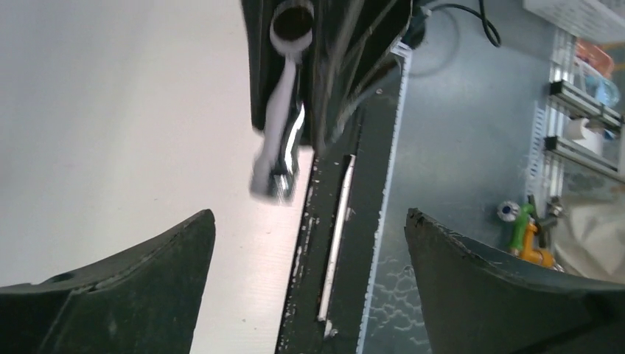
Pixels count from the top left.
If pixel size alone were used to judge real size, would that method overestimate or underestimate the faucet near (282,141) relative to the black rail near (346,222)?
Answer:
overestimate
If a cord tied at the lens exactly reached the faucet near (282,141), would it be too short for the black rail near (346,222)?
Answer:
yes
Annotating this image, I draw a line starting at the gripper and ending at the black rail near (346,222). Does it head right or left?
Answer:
right
